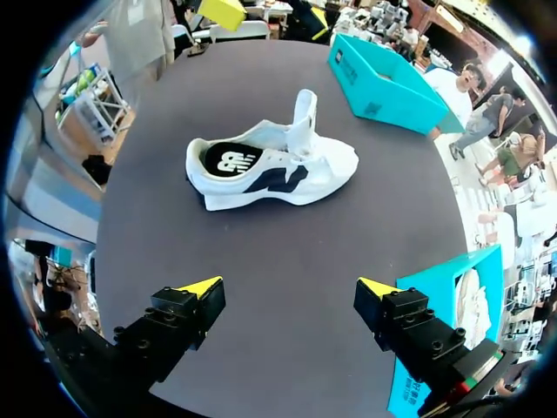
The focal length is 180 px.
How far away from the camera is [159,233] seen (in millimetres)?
269

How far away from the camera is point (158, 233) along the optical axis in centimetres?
26.8

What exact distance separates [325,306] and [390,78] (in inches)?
34.82

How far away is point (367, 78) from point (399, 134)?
0.192 meters

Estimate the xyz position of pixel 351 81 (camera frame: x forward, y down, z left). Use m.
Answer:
(0.396, -0.374, -0.171)

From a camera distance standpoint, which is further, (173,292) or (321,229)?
(321,229)

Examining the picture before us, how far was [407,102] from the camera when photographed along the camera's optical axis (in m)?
0.342

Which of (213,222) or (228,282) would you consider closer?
(228,282)

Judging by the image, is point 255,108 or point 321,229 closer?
point 321,229

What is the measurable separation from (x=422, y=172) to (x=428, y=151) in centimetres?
12.0

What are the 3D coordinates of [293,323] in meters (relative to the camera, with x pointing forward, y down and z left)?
(0.256, 0.175, -0.005)

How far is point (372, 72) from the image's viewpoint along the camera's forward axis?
294 millimetres

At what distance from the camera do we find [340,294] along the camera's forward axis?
0.280m

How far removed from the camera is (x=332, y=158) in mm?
274

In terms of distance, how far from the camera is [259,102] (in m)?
0.391

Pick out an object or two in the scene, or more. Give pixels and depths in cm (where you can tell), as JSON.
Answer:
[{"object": "insole", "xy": [228, 160], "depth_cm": 24.7}, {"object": "tongue", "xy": [305, 108]}]

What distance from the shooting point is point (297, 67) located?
47.3 cm

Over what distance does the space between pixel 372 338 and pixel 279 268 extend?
22.3cm
